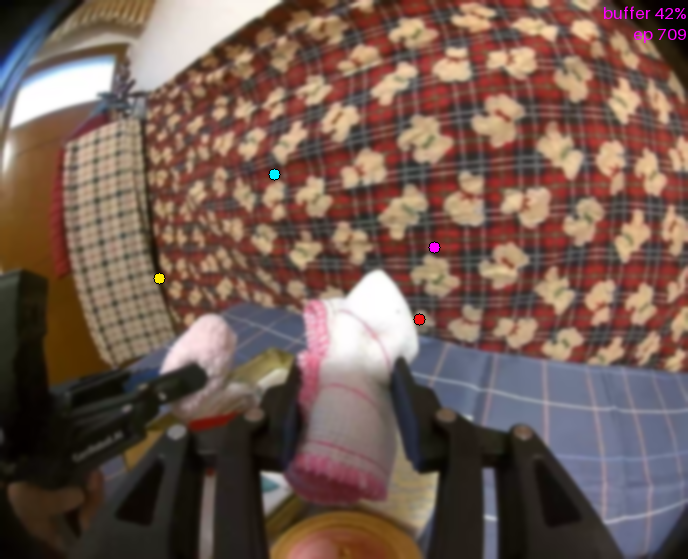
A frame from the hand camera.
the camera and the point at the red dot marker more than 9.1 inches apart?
yes

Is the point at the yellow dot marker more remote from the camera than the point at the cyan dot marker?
yes

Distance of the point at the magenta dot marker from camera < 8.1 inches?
no

